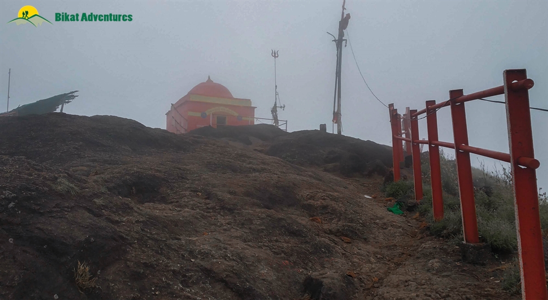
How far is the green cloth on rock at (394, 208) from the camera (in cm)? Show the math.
Edge pixels: (387, 208), (401, 208)
Real size ≈ 23.2 cm
Size in pixels = 401 - 387 = 14 px
Focal length ≈ 380 px
Depth = focal length * real size / size in pixels = 380 * 23.2 / 14 = 629.7 cm
